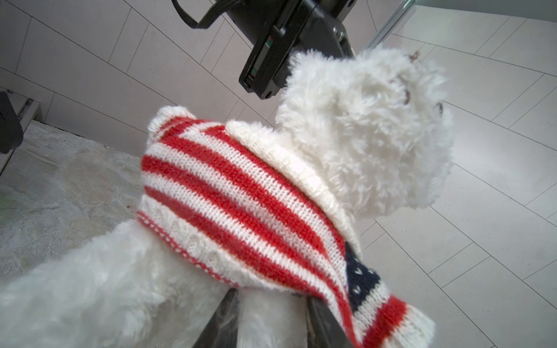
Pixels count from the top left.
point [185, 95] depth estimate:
601 mm
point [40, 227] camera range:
304 mm
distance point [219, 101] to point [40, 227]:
522 mm
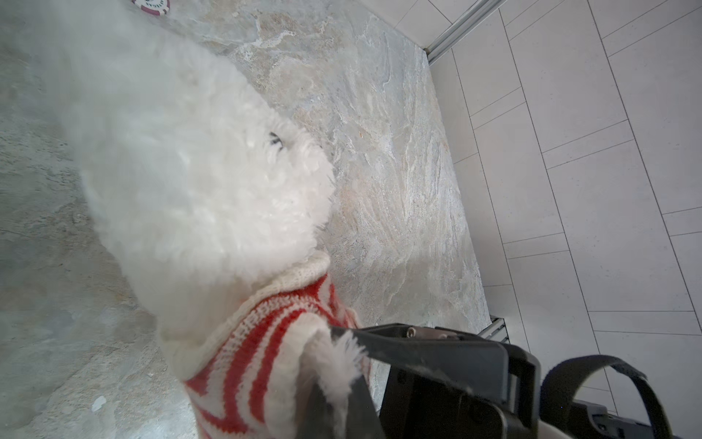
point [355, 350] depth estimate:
87 mm
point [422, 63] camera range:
667 mm
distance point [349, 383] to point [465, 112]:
790 mm
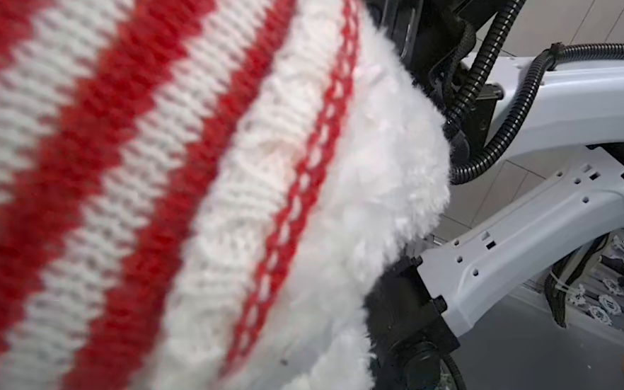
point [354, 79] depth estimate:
80 mm
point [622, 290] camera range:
790 mm
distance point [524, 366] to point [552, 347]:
73 mm
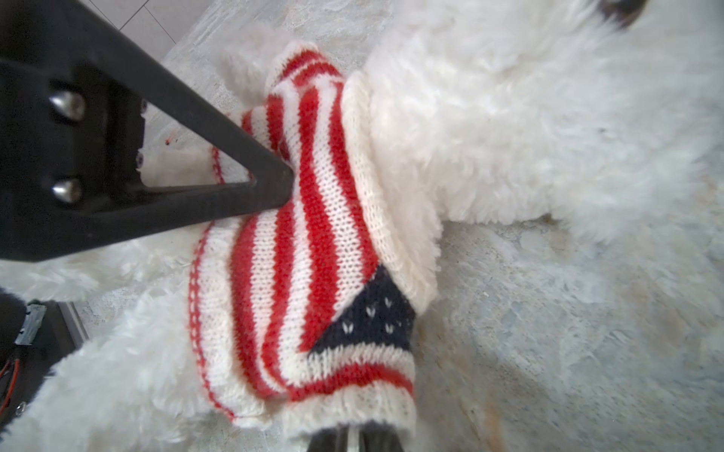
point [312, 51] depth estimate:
135 mm
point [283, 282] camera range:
89 mm
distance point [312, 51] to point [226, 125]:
83 mm
